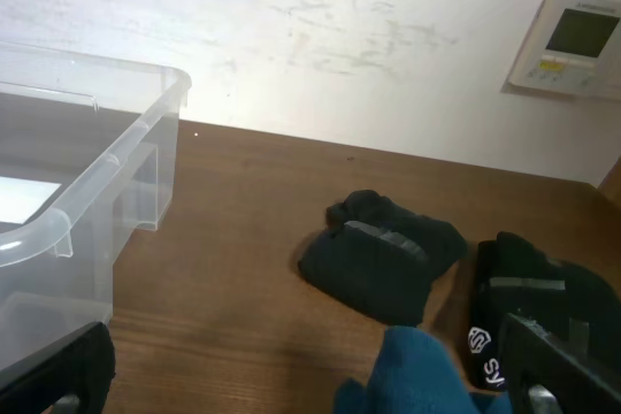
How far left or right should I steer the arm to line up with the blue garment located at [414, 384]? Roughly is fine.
5 centimetres to the right

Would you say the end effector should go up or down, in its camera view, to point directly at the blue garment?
Down

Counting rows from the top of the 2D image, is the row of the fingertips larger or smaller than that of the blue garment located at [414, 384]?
Smaller

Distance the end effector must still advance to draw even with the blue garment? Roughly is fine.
4 centimetres

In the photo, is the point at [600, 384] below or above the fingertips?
Below

